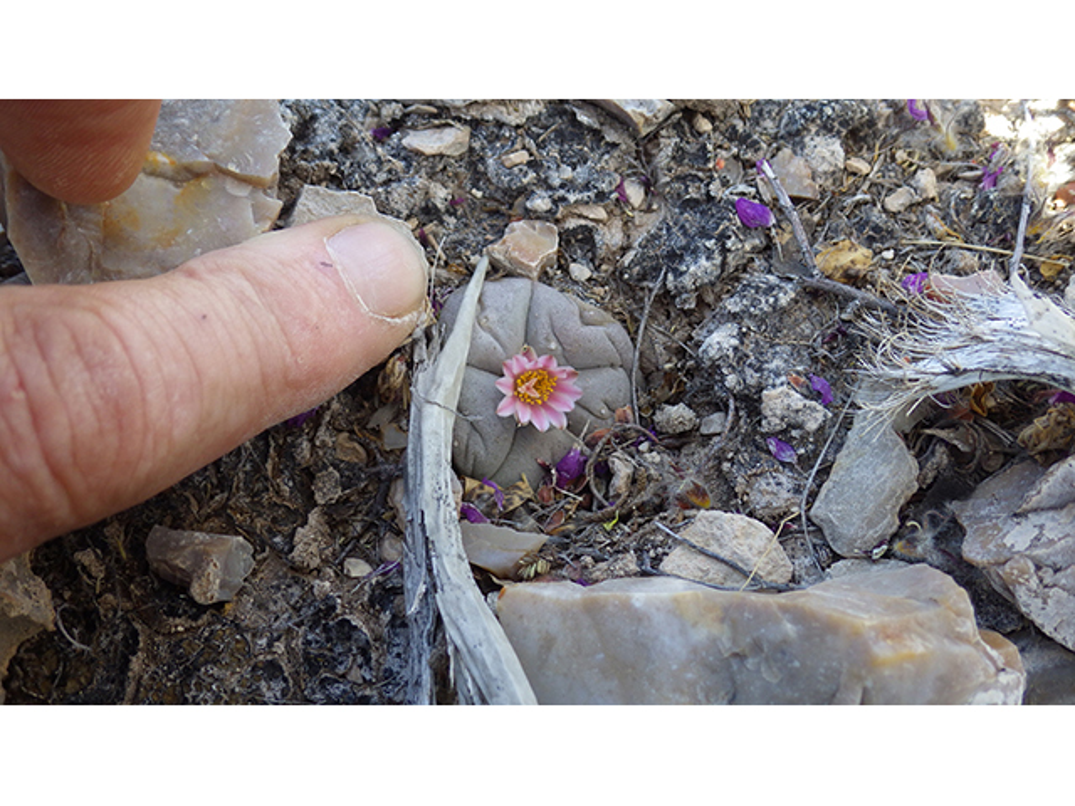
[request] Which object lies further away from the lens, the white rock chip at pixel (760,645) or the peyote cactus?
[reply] peyote cactus
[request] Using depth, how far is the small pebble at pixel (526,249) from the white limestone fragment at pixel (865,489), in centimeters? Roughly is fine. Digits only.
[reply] 5
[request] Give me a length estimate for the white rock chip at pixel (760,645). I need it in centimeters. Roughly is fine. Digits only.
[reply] 5
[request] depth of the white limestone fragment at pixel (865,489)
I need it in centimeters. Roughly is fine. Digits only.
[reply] 13
